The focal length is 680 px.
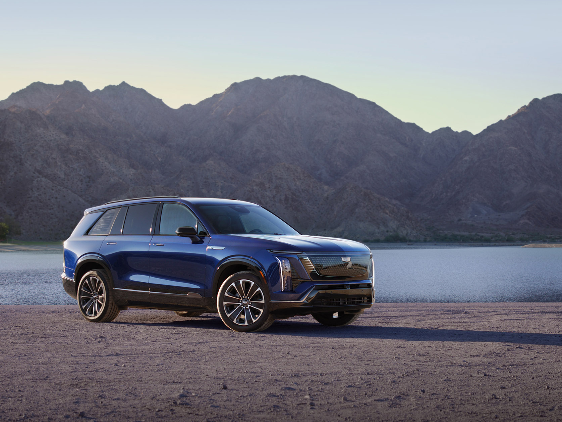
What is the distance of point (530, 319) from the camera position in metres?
11.9

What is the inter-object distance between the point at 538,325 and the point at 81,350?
7.21 metres

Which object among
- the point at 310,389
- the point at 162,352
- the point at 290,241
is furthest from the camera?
the point at 290,241

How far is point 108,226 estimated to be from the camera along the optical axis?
1156 cm

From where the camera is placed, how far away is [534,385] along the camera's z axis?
20.4 ft

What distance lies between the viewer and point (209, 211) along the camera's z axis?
1063 centimetres

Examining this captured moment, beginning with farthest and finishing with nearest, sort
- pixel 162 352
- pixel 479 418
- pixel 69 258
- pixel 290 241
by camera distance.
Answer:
pixel 69 258
pixel 290 241
pixel 162 352
pixel 479 418

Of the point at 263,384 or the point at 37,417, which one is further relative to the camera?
the point at 263,384

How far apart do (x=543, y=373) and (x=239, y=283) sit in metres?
4.33

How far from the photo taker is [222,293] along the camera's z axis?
974cm

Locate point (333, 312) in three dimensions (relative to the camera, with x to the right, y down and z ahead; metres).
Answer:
(0.75, 1.45, 9.75)

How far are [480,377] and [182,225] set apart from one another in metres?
5.47

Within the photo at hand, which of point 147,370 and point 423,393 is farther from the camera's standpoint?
point 147,370

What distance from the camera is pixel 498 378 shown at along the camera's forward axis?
257 inches

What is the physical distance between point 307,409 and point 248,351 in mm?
2816

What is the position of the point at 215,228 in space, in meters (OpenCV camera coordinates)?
(-0.99, 0.27, 10.21)

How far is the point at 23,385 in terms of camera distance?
6243mm

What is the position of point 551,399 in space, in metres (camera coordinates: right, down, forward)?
(2.27, 1.57, 5.69)

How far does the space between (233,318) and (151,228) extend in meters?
2.12

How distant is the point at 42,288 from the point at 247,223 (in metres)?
16.5

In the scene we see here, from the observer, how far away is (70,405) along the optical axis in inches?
217

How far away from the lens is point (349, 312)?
1099 cm
